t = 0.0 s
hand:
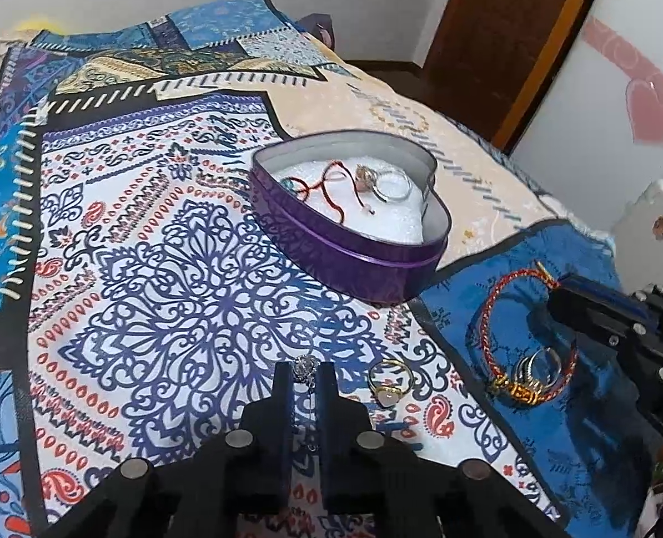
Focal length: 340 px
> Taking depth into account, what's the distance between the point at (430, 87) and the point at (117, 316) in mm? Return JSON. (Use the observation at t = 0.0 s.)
{"result_mm": 2215}
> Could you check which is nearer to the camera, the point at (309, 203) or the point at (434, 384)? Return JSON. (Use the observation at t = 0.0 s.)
{"result": "point at (434, 384)"}
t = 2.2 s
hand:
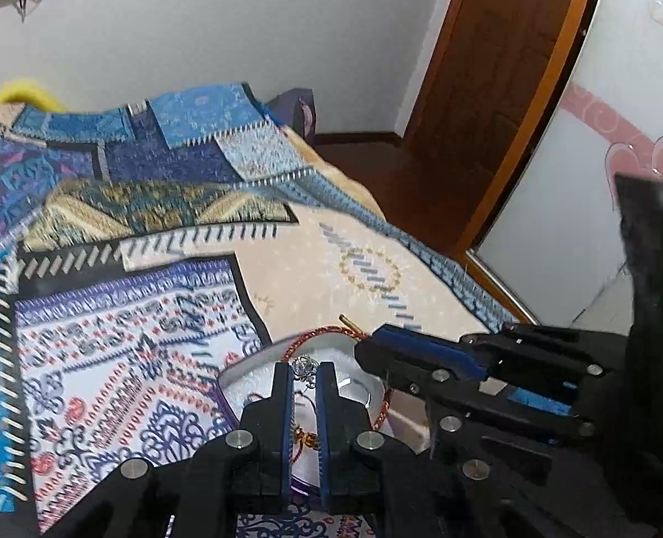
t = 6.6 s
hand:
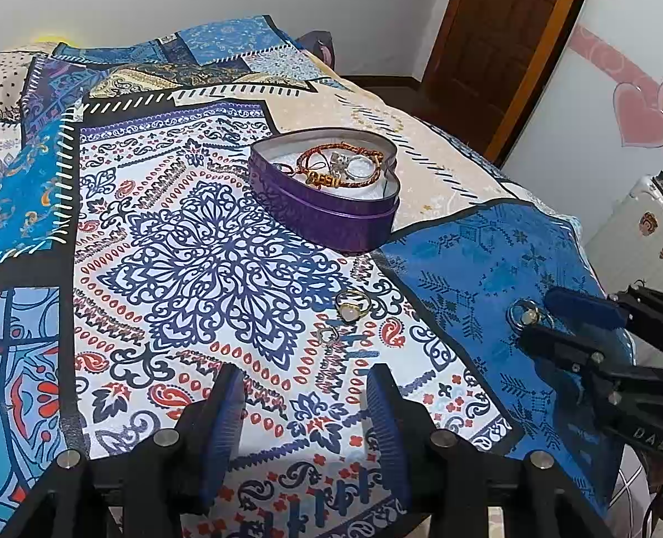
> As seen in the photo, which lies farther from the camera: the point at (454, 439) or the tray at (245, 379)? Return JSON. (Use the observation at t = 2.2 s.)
{"result": "tray at (245, 379)"}
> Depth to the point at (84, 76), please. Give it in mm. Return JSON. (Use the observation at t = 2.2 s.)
{"result_mm": 830}
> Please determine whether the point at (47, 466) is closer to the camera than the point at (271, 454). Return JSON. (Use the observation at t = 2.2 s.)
{"result": false}
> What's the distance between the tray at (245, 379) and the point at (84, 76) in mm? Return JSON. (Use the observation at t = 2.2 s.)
{"result_mm": 1297}
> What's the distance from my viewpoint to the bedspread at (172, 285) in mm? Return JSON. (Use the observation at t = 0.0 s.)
{"result_mm": 136}
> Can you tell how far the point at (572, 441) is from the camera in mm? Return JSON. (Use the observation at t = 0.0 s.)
{"result_mm": 120}
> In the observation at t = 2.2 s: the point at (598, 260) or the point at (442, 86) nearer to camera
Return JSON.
{"result": "point at (598, 260)"}
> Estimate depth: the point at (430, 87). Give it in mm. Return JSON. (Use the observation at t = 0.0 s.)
{"result_mm": 1865}
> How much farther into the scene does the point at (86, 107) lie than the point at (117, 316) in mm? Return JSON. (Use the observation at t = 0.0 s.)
{"result_mm": 55}
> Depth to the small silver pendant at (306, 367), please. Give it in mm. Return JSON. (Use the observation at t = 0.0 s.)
{"result_mm": 128}
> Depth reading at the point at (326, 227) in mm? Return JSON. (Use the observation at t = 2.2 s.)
{"result_mm": 323}
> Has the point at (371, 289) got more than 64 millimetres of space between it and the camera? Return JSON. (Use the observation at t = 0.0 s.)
{"result": true}
